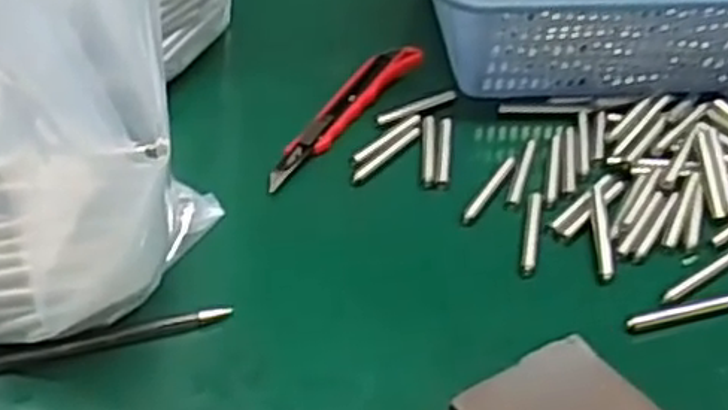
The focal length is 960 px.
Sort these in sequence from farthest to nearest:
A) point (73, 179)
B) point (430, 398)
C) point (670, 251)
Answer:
point (670, 251) > point (430, 398) > point (73, 179)

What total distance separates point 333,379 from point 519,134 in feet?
0.700

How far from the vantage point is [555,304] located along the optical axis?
48.2 centimetres

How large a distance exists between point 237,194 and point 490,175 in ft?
0.469

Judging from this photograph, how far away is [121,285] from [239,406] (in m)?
0.076

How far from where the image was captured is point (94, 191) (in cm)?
36.7

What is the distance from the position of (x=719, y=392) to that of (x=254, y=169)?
0.273 metres

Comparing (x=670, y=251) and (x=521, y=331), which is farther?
(x=670, y=251)

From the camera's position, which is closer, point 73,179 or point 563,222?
point 73,179

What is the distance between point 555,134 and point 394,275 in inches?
6.11

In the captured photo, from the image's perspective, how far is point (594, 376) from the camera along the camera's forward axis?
41.4 centimetres

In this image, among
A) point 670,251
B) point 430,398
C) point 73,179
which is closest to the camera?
point 73,179

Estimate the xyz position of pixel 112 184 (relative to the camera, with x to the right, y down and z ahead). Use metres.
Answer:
(-0.098, -0.008, 0.370)

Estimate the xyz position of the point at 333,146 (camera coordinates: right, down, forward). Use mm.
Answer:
(-18, -34, 562)

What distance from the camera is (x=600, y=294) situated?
1.606 ft

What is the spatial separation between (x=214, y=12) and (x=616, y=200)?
0.268 meters

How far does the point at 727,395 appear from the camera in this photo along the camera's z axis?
450 mm

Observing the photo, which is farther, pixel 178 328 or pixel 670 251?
pixel 670 251

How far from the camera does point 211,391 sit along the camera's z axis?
43.4 cm

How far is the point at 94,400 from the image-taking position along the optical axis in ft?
1.399

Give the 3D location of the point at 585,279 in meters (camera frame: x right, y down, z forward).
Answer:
(0.111, 0.037, 0.497)

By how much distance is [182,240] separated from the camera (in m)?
0.498

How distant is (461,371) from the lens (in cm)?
44.9
